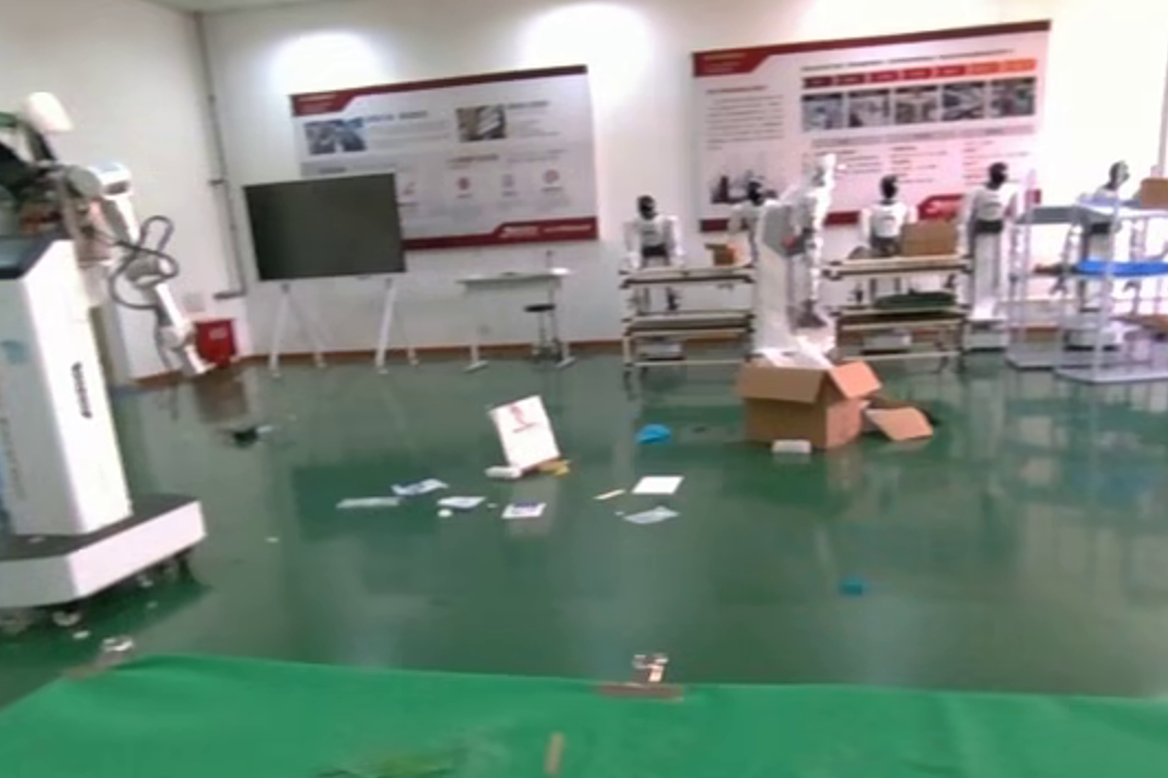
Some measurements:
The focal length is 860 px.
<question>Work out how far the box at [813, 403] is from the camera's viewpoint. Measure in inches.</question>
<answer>165.8 in.</answer>
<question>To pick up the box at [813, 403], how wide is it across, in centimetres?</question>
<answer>35.6 cm.</answer>
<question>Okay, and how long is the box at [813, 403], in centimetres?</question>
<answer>59.6 cm.</answer>
